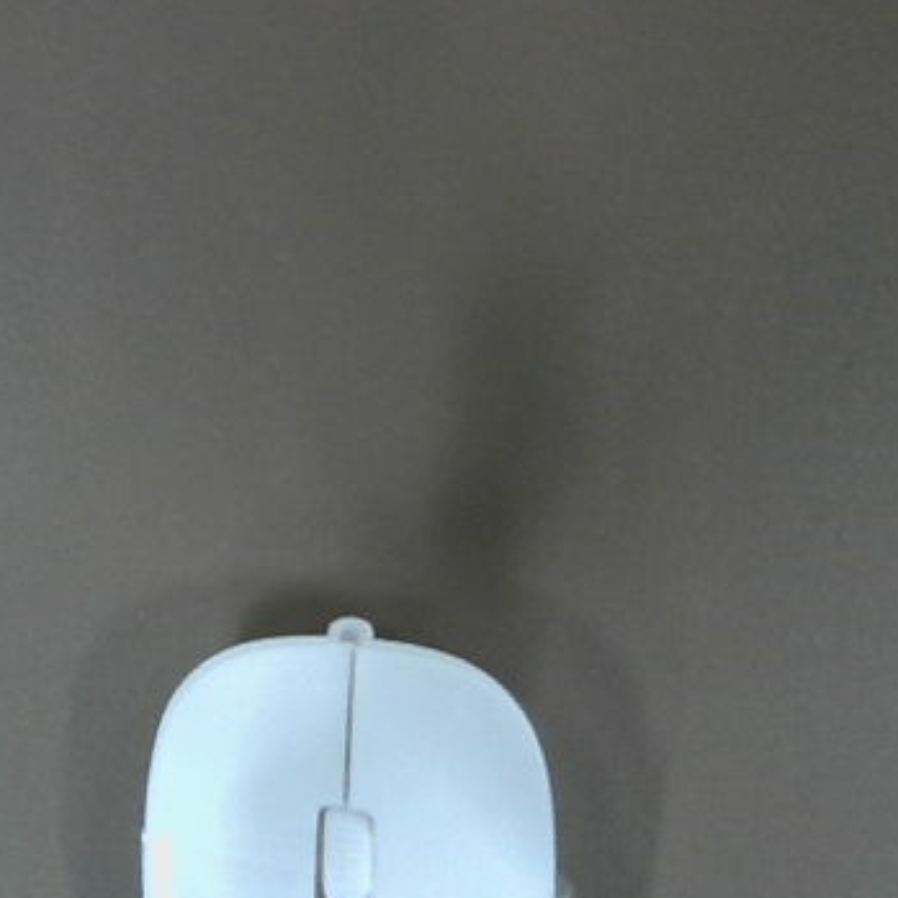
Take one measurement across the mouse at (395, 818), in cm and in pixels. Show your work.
Real span ~ 5.6 cm
Opposite edges: (145, 818), (551, 818)
Span in the image = 551 - 145 = 406 px
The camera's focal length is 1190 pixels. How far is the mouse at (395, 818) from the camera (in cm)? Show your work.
Distance = focal length * real span / span in the image = 1190 * 5.6 / 406 = 16.4 cm
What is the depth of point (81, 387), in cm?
16.4
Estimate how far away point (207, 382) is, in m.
0.161
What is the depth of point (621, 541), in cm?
16.3
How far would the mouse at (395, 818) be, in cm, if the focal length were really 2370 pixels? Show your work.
Distance = focal length * real span / span in the image = 2370 * 5.6 / 406 = 32.7 cm
